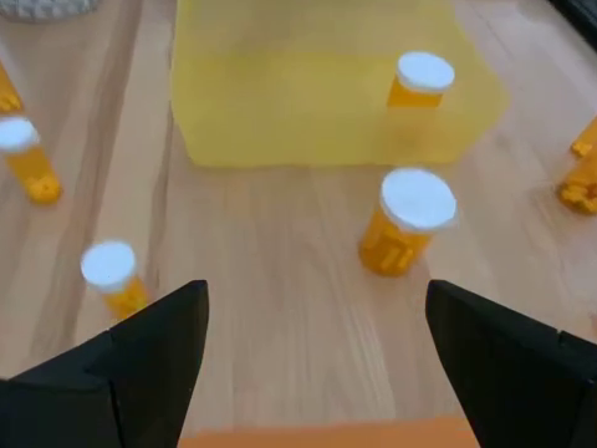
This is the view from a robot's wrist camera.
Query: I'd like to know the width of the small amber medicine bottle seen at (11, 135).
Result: Best guess: 24 mm.
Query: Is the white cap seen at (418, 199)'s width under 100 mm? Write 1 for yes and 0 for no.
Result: 1
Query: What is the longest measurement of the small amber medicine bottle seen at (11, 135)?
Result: Approximately 64 mm.
